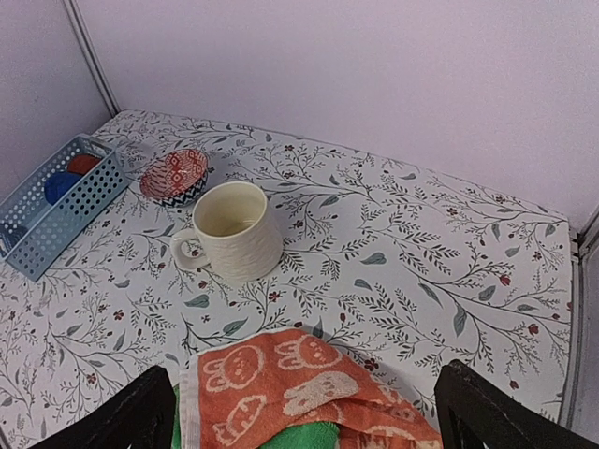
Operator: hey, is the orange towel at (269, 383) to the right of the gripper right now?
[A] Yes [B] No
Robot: [B] No
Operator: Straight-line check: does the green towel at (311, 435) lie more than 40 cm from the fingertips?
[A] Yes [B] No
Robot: [B] No
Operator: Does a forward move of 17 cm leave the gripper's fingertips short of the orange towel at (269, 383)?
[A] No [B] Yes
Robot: [A] No
